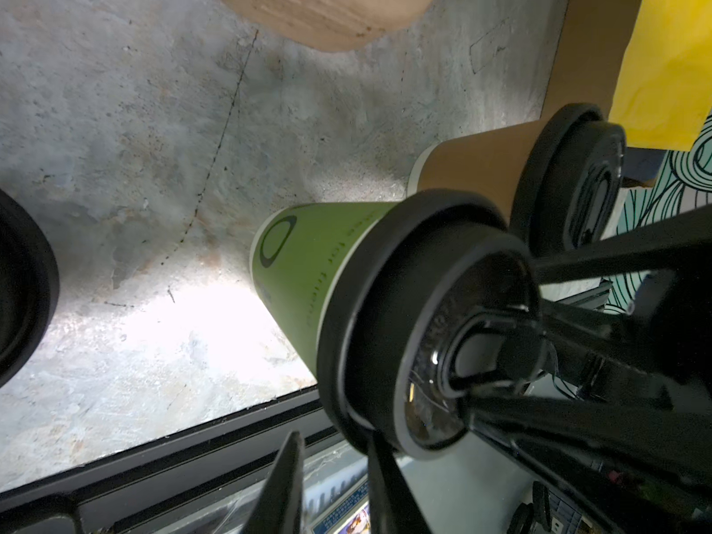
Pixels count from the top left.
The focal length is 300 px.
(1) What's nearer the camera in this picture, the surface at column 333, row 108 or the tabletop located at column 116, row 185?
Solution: The tabletop located at column 116, row 185.
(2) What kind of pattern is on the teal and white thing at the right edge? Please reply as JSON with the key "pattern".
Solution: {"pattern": "curving black lines"}
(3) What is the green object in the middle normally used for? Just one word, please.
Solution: Drinking
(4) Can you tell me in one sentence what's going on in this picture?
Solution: A black gripper is at a green paper cup with a black lid on a mottled grey surface, with a similar brown cup just behind it.
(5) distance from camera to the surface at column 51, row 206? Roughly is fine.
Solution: 110 millimetres.
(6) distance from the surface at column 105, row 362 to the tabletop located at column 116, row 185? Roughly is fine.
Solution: 79 millimetres.
